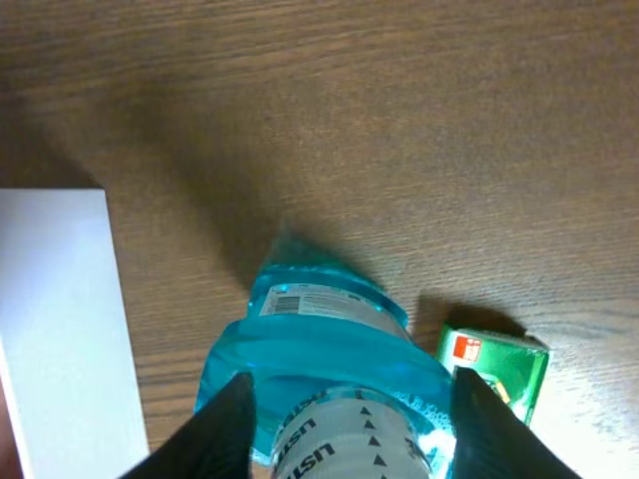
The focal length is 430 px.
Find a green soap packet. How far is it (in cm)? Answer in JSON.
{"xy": [507, 359], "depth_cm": 21.8}
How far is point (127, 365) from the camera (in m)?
0.229
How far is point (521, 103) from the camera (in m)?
0.231
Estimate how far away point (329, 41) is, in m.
0.222
